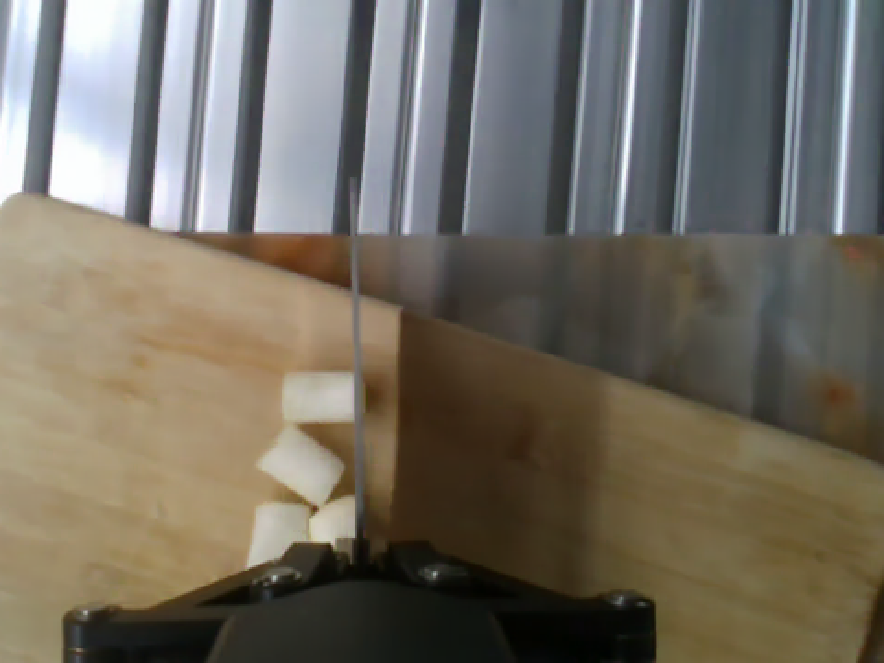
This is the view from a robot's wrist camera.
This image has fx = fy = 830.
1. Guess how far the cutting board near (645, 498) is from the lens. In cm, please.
About 28.9 centimetres.
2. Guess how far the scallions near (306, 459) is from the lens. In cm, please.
About 28.1 centimetres.
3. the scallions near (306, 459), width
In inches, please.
About 0.7 inches.
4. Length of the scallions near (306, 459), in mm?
About 26 millimetres.
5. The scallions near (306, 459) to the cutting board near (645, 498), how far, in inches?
About 4.7 inches.
